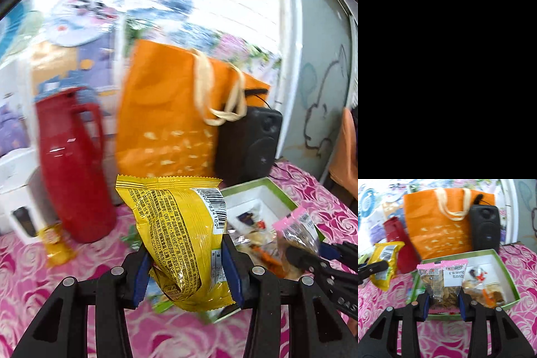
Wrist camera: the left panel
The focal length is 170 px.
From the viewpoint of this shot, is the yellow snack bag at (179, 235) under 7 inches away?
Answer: yes
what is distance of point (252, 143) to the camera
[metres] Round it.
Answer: Roughly 0.34 metres.
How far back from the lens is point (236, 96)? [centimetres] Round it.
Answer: It's 33 centimetres away.
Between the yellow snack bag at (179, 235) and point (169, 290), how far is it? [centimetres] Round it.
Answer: About 4 centimetres apart.
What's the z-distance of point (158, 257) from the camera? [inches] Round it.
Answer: Maybe 4 inches.
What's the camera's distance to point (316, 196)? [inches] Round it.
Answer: It's about 17 inches away.
